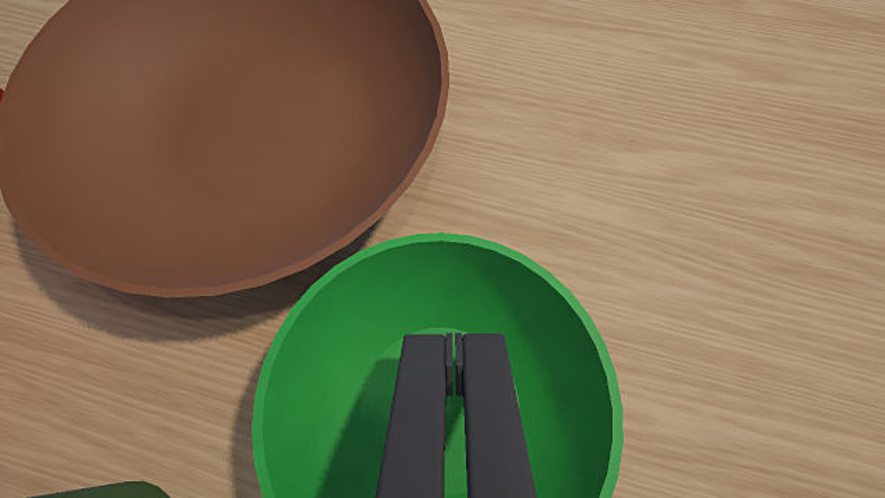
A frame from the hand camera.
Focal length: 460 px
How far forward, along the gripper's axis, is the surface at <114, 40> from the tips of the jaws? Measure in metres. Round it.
0.09 m

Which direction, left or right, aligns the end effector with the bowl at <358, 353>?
Left

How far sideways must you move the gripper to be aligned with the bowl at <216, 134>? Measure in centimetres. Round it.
11 cm to the left

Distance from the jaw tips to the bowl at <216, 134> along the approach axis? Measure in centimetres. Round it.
8 cm

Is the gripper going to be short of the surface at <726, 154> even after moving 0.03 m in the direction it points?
Yep

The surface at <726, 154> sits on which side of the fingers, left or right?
Right

